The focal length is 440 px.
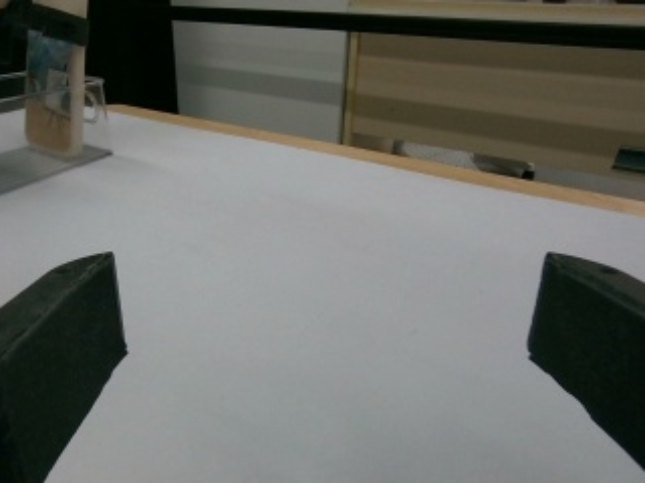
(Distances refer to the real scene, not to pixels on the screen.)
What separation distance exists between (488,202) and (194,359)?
27.6cm

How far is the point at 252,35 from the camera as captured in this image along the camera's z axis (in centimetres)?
153.8

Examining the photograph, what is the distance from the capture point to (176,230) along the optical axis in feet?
1.007

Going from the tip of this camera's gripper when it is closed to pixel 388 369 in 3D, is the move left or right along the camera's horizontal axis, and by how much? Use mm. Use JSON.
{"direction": "right", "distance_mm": 31}

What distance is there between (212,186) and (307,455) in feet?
0.869

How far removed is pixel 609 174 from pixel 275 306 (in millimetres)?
1375

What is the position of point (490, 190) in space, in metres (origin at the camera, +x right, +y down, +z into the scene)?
(0.146, -0.045, 0.398)

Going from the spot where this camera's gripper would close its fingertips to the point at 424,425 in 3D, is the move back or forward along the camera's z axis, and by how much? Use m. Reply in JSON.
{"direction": "forward", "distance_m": 0.068}

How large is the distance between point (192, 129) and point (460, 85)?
1.071m

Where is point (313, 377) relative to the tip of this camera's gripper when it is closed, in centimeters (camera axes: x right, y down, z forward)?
(-0.4, 5.5, 8.6)

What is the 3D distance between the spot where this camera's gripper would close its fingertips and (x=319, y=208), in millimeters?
240

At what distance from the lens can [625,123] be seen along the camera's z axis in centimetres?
123.3

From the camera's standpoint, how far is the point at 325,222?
0.330m

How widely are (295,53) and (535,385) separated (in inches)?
58.71

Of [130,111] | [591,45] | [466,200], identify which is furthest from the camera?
[591,45]

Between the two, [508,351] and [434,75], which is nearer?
[508,351]

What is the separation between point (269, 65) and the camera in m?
1.558

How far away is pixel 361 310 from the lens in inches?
9.55

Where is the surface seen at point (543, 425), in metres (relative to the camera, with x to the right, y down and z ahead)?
(0.089, 0.075, 0.185)

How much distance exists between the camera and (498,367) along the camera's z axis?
0.697 ft

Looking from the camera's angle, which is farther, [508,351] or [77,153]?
[77,153]

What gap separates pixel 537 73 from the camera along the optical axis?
1.262 meters

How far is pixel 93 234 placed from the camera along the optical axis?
0.297 metres

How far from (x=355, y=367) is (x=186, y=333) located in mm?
86

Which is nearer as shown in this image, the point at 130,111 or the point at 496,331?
the point at 496,331

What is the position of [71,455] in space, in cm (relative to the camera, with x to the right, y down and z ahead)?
(-9.5, 8.1, 15.7)

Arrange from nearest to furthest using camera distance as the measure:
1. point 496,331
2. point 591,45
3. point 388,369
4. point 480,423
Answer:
point 480,423 → point 388,369 → point 496,331 → point 591,45
